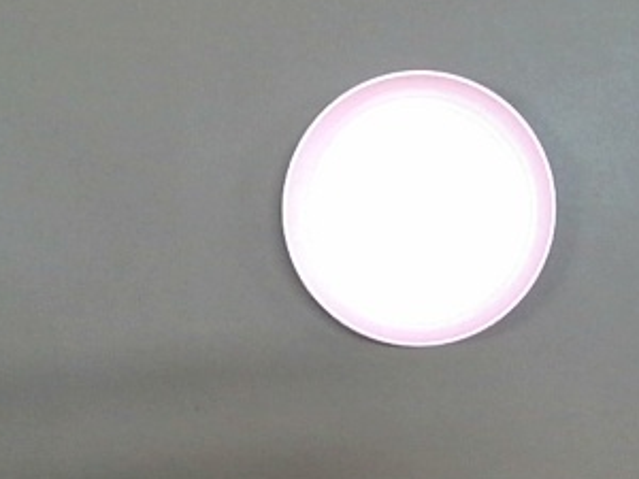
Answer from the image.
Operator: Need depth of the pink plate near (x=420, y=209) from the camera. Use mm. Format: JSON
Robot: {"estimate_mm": 603}
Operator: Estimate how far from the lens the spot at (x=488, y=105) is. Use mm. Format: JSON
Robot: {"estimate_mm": 590}
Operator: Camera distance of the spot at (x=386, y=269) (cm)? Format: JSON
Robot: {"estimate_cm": 60.5}
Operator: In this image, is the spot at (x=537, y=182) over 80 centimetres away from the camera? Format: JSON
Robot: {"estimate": false}
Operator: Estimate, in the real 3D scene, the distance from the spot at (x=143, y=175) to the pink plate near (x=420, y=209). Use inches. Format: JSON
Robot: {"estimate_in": 8.2}
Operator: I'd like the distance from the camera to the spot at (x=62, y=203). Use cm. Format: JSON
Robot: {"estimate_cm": 63.9}
